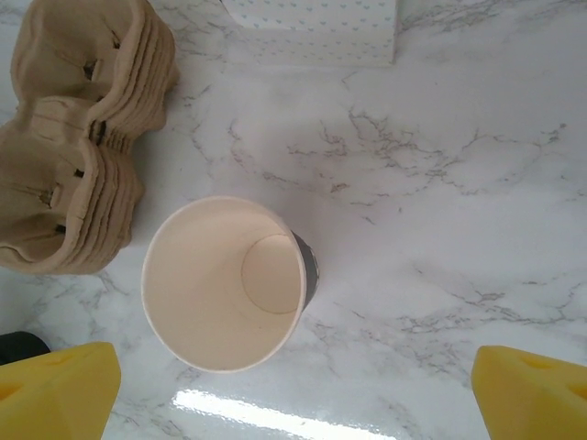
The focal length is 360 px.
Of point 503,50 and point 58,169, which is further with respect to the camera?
point 58,169

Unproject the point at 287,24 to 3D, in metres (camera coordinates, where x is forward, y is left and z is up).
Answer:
(0.240, 0.004, 0.133)

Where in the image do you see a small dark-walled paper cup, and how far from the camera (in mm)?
(225,285), 259 mm

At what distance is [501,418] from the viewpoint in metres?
0.08

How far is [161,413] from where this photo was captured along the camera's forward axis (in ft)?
0.97

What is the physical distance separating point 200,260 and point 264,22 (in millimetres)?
165

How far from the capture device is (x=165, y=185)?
31.7cm

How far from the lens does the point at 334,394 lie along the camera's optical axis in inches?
10.41

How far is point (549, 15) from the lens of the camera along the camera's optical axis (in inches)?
9.97

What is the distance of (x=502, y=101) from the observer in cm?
25.6

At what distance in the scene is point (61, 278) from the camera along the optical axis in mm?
335

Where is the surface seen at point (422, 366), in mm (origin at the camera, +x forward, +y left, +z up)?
(252, -91, -101)

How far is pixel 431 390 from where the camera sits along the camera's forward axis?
0.816 feet

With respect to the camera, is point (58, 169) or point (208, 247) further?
point (58, 169)

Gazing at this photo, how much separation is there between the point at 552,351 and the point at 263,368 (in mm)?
200

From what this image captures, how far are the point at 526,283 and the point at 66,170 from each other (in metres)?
0.36

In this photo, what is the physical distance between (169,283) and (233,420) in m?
0.15

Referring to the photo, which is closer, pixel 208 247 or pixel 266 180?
pixel 208 247
